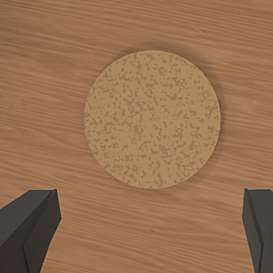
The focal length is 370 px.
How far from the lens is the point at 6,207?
0.374ft

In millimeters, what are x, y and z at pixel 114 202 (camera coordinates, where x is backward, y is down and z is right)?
(-270, 47, -15)

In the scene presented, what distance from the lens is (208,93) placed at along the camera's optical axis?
0.819ft

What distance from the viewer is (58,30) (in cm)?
27.7

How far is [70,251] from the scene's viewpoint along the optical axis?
0.914ft

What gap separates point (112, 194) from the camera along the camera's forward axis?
271mm

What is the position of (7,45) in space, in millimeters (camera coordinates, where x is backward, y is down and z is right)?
(-285, -65, -91)

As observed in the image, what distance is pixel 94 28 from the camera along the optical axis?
271mm

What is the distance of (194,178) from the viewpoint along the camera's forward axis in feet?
0.84

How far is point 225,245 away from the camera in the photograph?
25.3 cm

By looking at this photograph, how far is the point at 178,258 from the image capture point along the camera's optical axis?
261mm
